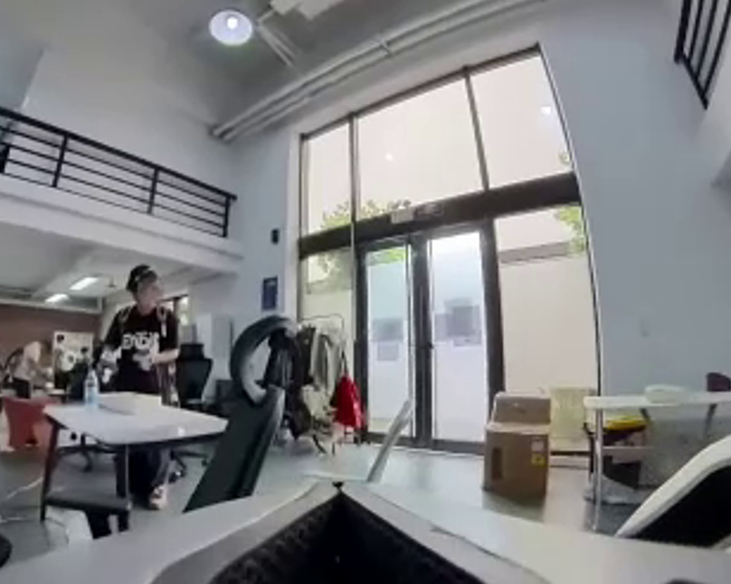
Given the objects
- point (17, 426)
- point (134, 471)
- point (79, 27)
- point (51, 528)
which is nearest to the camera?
point (51, 528)

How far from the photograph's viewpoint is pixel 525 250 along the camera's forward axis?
12.079ft

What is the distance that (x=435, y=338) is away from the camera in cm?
404.7

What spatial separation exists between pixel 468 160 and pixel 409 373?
8.515 feet

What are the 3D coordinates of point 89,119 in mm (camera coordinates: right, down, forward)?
(-3578, -2330, 3704)

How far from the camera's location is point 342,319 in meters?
4.42

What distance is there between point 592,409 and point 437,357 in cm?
209.8

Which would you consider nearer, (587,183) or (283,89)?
(587,183)

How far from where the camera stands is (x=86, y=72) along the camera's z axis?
364.8 centimetres

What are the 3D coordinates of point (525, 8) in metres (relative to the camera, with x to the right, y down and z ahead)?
(1.890, -3.256, 3.405)

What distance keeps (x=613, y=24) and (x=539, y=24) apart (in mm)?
819

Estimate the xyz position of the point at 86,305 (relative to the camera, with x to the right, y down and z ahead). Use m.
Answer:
(-6.272, 0.249, 6.747)

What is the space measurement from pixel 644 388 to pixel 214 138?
6572mm

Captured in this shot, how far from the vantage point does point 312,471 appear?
328.8 centimetres

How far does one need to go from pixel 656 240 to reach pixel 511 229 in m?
1.44

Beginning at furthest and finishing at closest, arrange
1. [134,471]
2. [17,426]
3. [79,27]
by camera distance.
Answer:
[79,27] → [17,426] → [134,471]

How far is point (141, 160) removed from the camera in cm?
424.2

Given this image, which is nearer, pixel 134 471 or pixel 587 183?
pixel 134 471

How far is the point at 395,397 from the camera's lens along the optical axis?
164.74 inches

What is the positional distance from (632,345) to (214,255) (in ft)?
17.22

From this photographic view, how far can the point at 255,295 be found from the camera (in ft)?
16.80

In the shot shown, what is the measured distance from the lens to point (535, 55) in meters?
3.71

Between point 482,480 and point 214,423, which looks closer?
point 214,423
